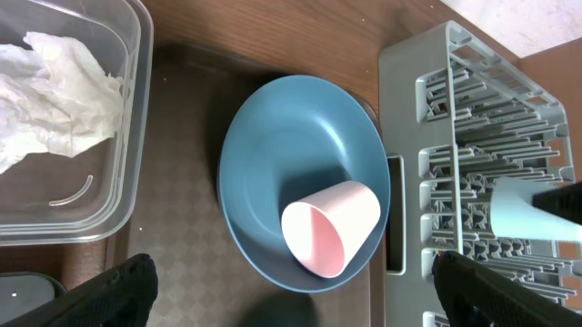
Depth reading at the white tissue? Use meters. Answer: 0.162
Is the white tissue right of the gripper or left of it? Answer: left
According to the camera on the gripper, do we move up or down to point at the white tissue? Answer: up
